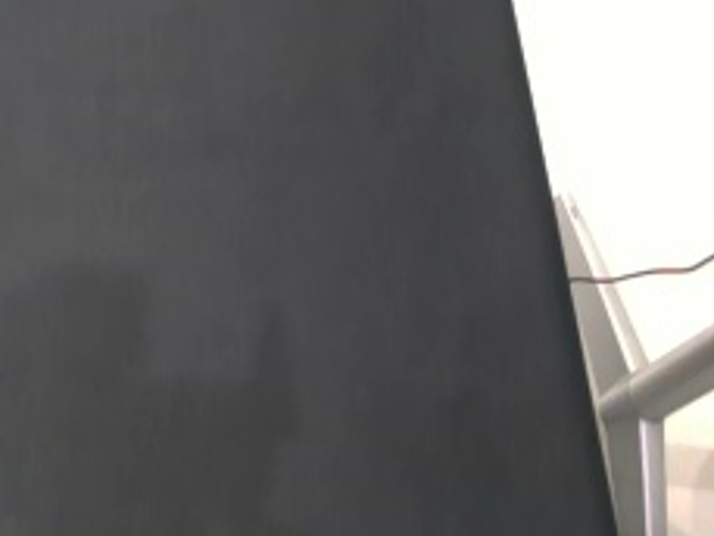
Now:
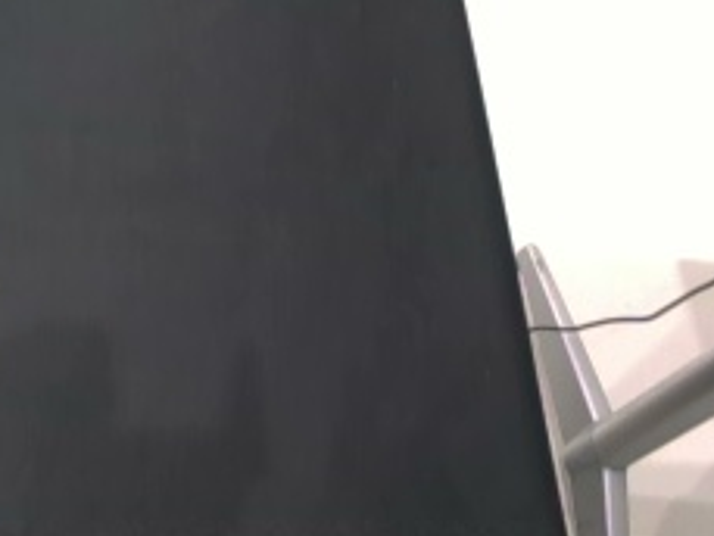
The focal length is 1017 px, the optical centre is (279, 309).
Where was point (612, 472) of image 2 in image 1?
[649, 423]
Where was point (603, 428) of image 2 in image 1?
[639, 378]
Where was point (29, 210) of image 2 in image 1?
[54, 175]
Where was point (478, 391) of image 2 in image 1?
[519, 354]
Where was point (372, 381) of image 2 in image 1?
[410, 346]
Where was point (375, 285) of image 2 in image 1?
[412, 246]
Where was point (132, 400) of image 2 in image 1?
[164, 370]
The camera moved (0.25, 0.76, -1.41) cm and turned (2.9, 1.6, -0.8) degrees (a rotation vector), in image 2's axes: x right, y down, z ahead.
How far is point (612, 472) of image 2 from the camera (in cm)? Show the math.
Same point in image 1: (649, 423)
Lens distortion: small
Corrected for the turn = (649, 423) rotated by (-2.9, -1.6, 0.8) degrees = (618, 479)
Shift in y = 479 − 472 = 7 px, too small to triangulate
Depth ≈ 117.6 cm
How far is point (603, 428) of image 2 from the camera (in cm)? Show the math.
Same point in image 1: (639, 378)
Lens distortion: small
Corrected for the turn = (639, 378) rotated by (-2.9, -1.6, 0.8) degrees = (608, 434)
Shift in y = 434 − 428 = 6 px, too small to triangulate
Depth ≈ 115.1 cm
